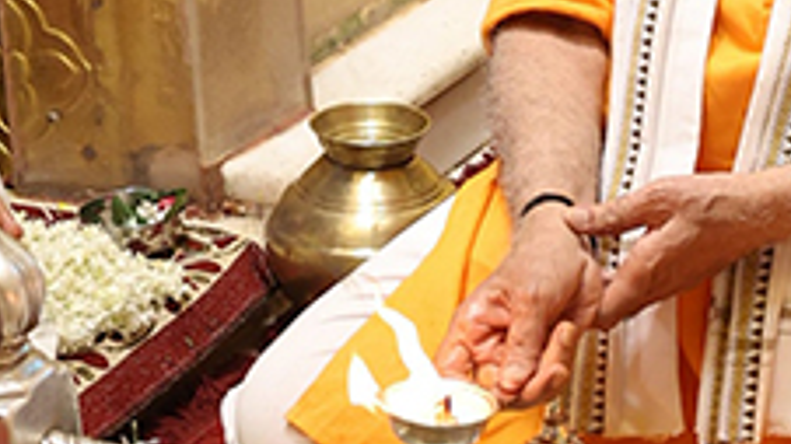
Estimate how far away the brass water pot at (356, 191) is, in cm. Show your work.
Opposite edges: (264, 249), (428, 119)
Actual size ≈ 31.0 cm
Apparent size = √((428 - 264)² + (249 - 119)²) = 209 px
Focal length ≈ 3290 px
Distance = focal length · actual size / apparent size = 3290 · 31.0 / 209 = 488.0 cm
